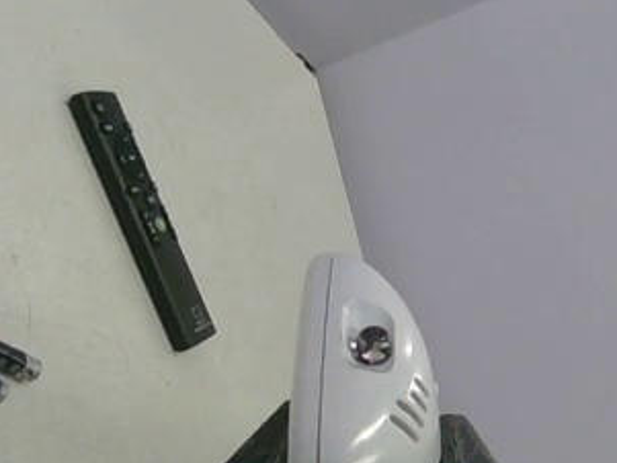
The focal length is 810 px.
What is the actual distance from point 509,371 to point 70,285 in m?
0.57

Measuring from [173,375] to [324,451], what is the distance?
1.212ft

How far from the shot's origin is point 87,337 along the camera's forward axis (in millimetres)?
397

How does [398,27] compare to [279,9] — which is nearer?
[279,9]

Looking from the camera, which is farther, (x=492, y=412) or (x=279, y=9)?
(x=279, y=9)

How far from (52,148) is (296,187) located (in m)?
0.37

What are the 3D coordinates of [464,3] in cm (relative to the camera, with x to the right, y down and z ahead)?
(18.5, -26.8, 97.3)

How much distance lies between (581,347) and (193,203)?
472 mm

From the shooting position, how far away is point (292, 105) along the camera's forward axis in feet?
2.85

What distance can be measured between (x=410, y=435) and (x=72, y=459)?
286 mm

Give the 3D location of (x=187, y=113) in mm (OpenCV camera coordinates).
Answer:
(-85, -82, 605)

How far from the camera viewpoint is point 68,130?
453 mm

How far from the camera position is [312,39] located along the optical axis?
0.99 metres

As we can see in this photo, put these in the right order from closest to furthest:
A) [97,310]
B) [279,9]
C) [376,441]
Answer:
[376,441] → [97,310] → [279,9]

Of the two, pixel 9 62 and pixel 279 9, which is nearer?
pixel 9 62

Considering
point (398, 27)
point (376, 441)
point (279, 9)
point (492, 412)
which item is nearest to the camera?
point (376, 441)

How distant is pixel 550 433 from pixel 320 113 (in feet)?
1.47

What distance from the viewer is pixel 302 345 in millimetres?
110

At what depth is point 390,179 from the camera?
38.19 inches

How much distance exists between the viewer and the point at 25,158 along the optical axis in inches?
16.08

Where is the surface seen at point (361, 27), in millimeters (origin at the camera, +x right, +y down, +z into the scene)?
(66, -238, 985)

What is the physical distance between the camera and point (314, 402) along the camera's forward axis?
10.2cm

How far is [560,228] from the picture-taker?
0.87 m
